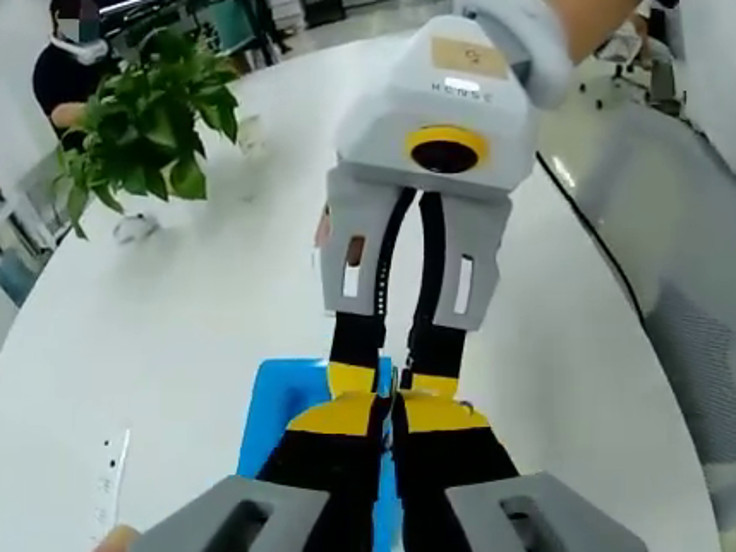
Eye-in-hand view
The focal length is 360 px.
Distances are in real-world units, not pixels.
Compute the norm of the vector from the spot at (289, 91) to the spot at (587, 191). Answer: Roughly 96.7 cm.
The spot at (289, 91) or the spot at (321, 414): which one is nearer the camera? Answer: The spot at (321, 414), by the look of it.
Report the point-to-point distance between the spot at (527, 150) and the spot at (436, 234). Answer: Estimated: 6.3 cm.
